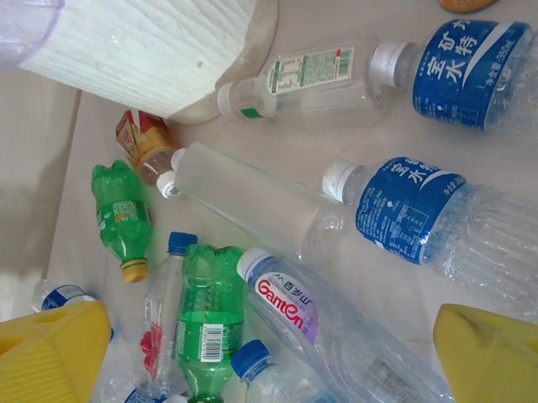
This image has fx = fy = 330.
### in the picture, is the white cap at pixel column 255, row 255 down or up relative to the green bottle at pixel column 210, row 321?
up

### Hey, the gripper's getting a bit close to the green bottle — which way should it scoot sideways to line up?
left

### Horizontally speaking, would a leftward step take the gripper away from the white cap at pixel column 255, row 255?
no

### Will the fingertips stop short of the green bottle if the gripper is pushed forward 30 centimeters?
no

